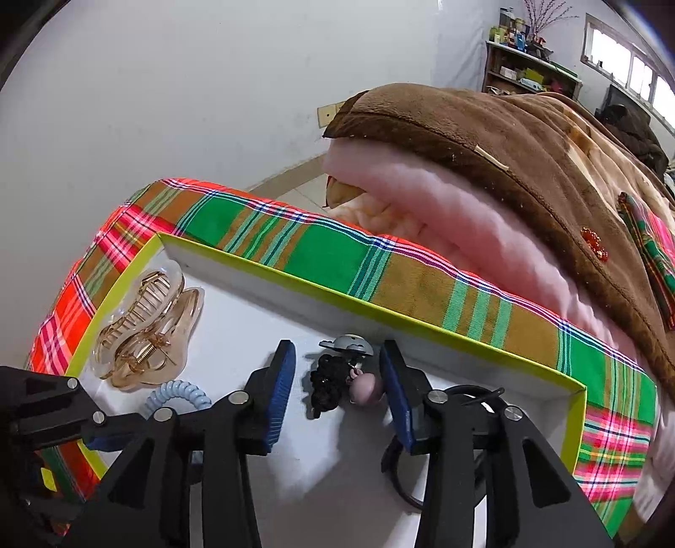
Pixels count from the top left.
- Estimate the distance that separates the spot at (x=322, y=201) and the spot at (x=358, y=282).
A) 0.448 meters B) 0.880 meters
- B
- Length of the straight line joining the spot at (x=238, y=70) and the spot at (x=491, y=334)?
A) 1.846 meters B) 0.422 meters C) 0.883 meters
- C
- If I'm looking through this camera, how far away is the spot at (x=322, y=201)?
A) 0.971 meters B) 3.997 meters C) 2.494 meters D) 1.556 meters
- A
